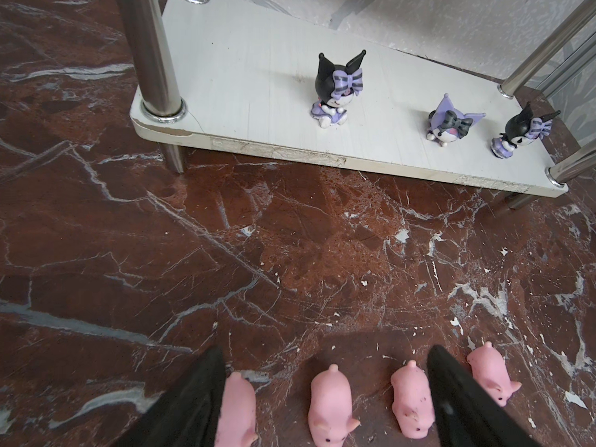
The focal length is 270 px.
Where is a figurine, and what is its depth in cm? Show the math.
Location: (337, 80)
Opposite edges: (315, 84), (360, 91)
Span in pixels = √((360 - 315)² + (91 - 84)²) = 46 px
Physical span ≈ 3.9 cm
Depth = focal length · physical span / span in pixels = 270 · 3.9 / 46 = 22.9 cm
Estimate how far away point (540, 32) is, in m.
0.586
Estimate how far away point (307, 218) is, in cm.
27.7
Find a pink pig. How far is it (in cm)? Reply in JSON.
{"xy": [486, 360], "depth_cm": 24.5}
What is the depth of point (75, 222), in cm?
20.7
